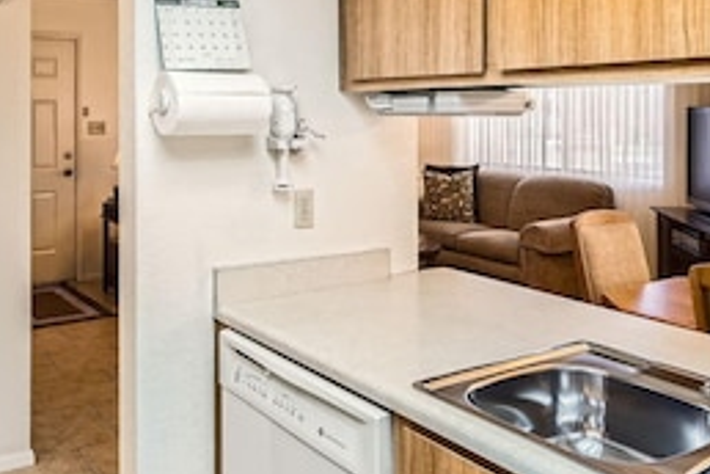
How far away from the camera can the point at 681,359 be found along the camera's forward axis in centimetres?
188

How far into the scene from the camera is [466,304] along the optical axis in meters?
2.22

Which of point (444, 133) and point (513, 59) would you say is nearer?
point (513, 59)

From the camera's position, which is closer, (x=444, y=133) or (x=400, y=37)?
(x=400, y=37)

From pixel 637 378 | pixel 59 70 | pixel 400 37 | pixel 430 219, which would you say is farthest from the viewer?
pixel 430 219

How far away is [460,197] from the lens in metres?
6.46

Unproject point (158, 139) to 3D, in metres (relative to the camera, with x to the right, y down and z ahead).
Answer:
(-0.54, -0.27, 1.88)

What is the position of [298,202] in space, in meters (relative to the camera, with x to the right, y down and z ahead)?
(-0.19, -0.11, 2.21)

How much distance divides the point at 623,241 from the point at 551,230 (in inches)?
64.5

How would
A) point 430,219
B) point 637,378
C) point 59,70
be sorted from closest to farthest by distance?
point 637,378 → point 59,70 → point 430,219

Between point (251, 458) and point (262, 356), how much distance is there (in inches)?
10.9

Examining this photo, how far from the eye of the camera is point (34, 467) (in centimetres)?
293

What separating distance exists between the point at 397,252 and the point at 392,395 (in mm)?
1025

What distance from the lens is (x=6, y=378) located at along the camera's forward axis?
2845 mm

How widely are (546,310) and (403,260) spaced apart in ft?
1.56

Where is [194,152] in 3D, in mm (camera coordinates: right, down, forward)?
(-460, -239, 1966)

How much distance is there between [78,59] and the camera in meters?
5.31

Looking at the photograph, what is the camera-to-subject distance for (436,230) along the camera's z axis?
6173 millimetres

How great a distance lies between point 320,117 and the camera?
2238 mm

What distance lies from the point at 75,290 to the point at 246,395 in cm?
408

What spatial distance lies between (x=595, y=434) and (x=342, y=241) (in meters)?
0.88

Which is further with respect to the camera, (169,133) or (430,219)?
(430,219)

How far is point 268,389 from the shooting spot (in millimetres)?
1841
